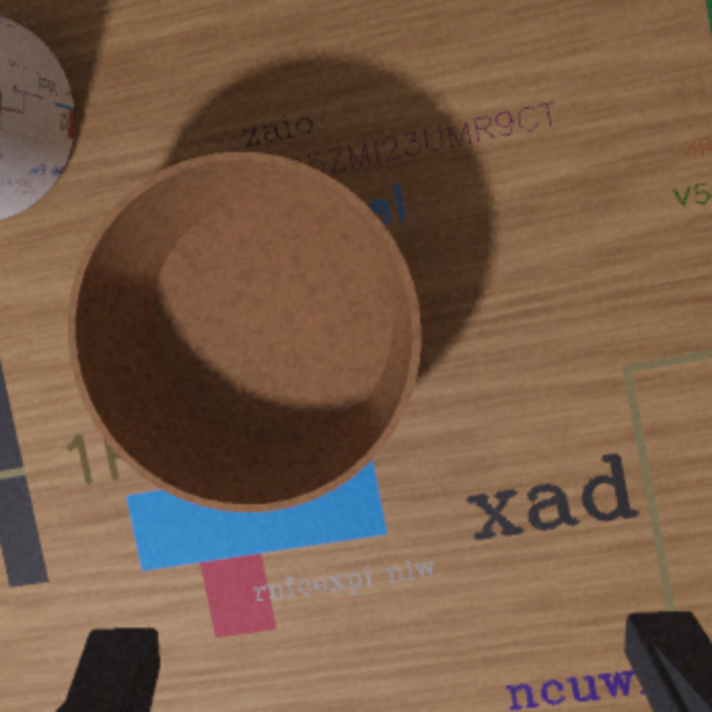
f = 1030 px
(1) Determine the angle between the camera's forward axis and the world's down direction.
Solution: ~11 degrees.
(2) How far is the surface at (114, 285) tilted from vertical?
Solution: ~13 degrees.
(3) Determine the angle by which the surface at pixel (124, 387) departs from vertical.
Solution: ~14 degrees.
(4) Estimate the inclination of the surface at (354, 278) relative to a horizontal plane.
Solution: ~0 degrees.
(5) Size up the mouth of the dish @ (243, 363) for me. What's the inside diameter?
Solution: ~10.8 cm.
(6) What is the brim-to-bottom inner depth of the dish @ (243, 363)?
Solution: ~4.4 cm.
